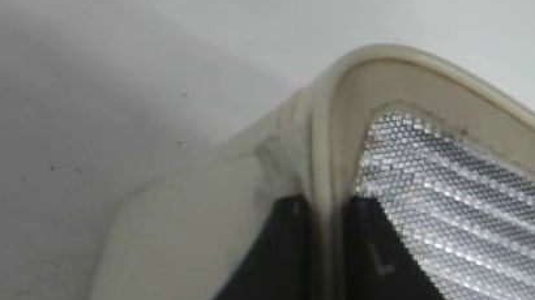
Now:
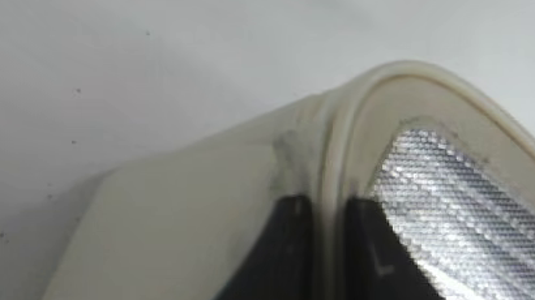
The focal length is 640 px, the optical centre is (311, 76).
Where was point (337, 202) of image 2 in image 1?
moved
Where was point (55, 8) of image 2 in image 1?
[162, 16]
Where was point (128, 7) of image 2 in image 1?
[226, 15]
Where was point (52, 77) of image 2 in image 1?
[160, 80]
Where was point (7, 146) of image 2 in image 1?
[121, 143]
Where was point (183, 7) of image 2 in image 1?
[275, 16]
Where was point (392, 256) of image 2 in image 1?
on the gripper
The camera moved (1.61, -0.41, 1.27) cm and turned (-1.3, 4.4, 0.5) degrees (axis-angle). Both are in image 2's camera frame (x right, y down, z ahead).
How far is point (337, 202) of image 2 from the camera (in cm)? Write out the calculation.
Same point in image 1: it moved, so can't triangulate
Estimated depth ~ 11.2 cm
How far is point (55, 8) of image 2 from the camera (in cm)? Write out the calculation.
Same point in image 1: (162, 16)
Lens distortion: small
Without the rotation = (162, 16) rotated by (1.3, -4.4, -0.5) degrees = (108, 1)
Shift in x = 108 - 55 = 53 px
Pixels from centre = 108 - 311 = -203 px
Depth = (focal length * move right - pixels from centre * move ahead) / shift = (640 * 1.61 - (-203) * 1.27) / 53 = (1030.4 - (-257.81)) / 53 = 1288.21 / 53 = 24.3 cm
